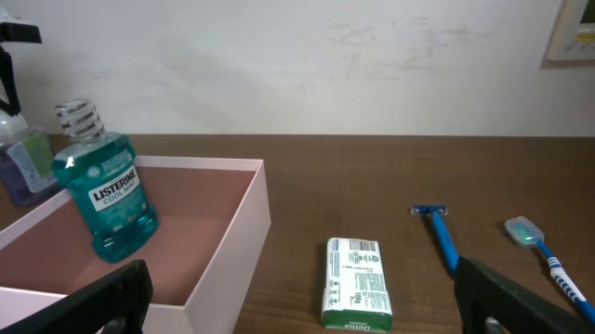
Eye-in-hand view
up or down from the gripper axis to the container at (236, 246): Down.
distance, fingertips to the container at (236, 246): 178 mm.
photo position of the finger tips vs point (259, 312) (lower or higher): Higher.
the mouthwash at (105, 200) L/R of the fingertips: Left.
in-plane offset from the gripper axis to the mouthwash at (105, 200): 191 mm to the left, 86 mm down.
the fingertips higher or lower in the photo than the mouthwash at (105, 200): Lower.
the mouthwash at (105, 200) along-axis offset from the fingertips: 185 mm.
